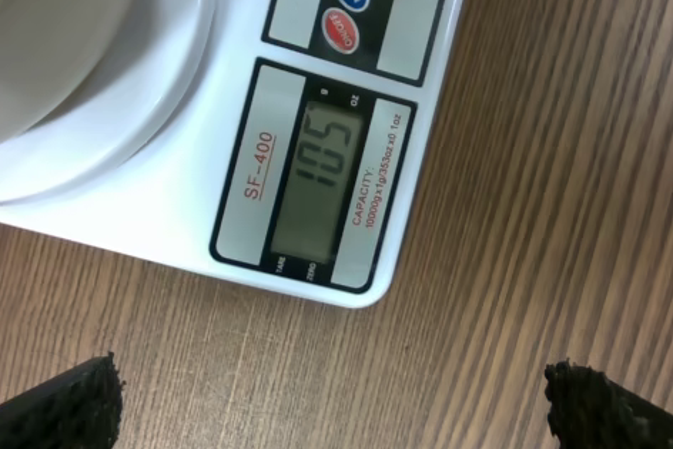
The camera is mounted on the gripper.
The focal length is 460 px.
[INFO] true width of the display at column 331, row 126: 2.0 cm
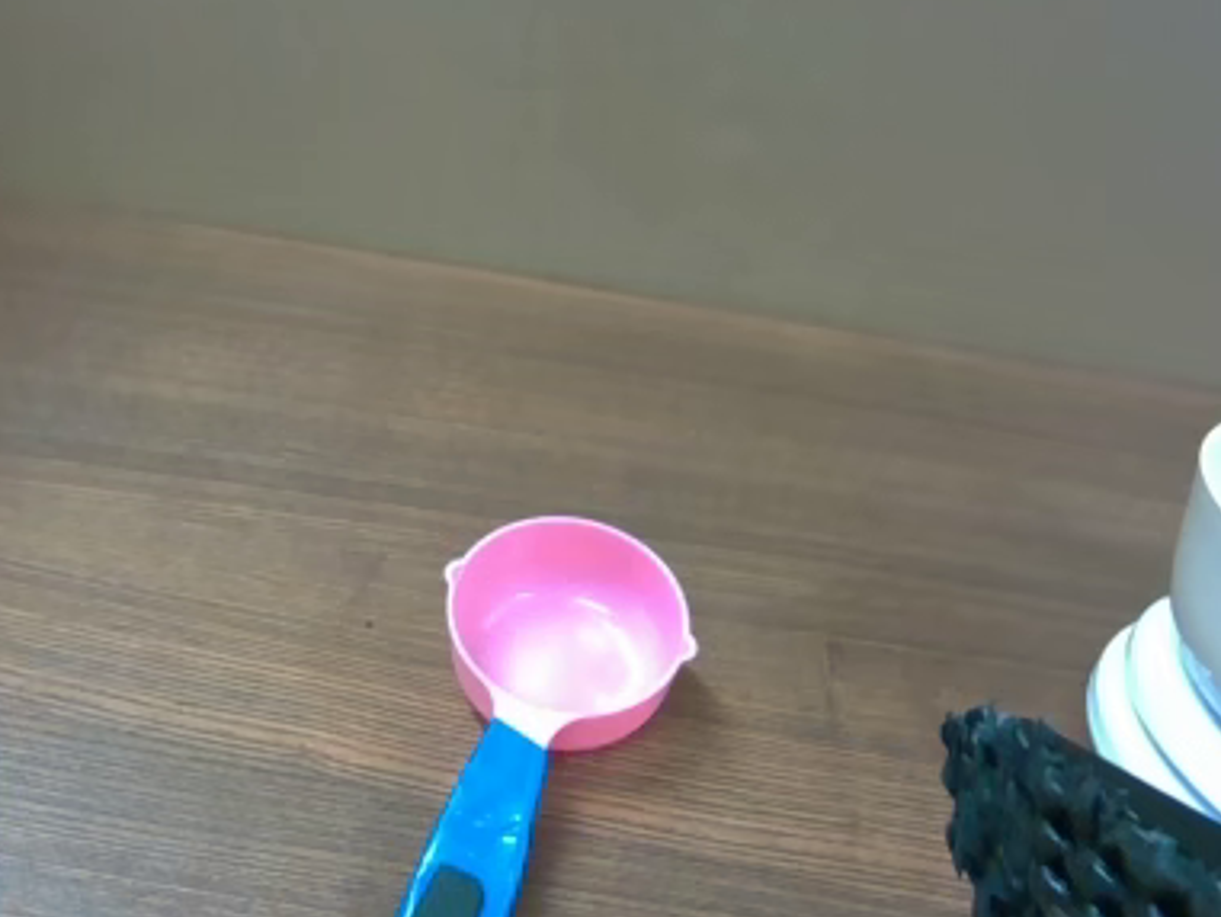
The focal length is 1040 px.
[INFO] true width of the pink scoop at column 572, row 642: 7.7 cm
